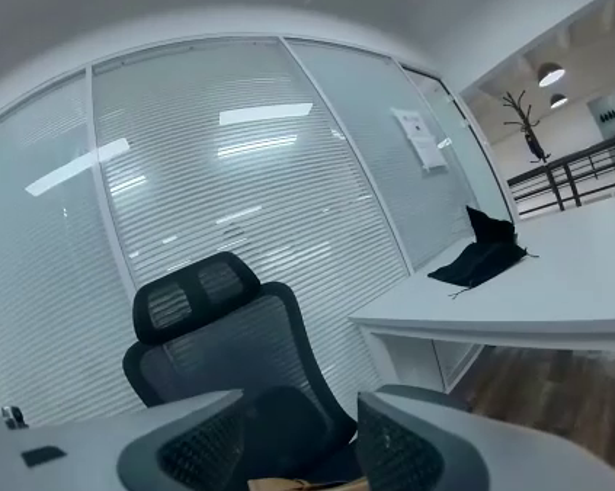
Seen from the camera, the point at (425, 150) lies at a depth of 140.7 cm.
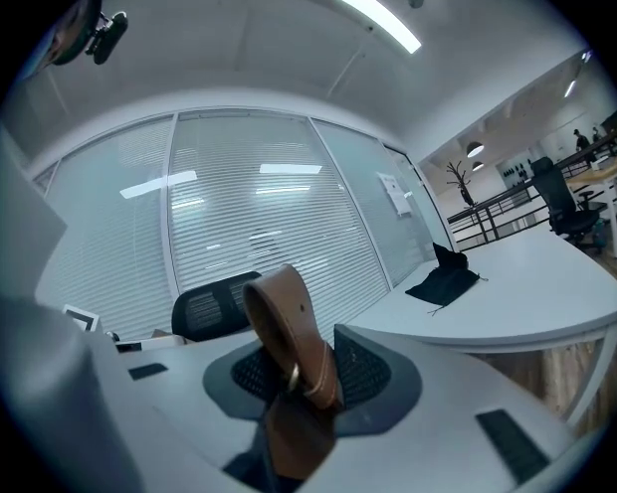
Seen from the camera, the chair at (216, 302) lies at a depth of 44.7 cm.
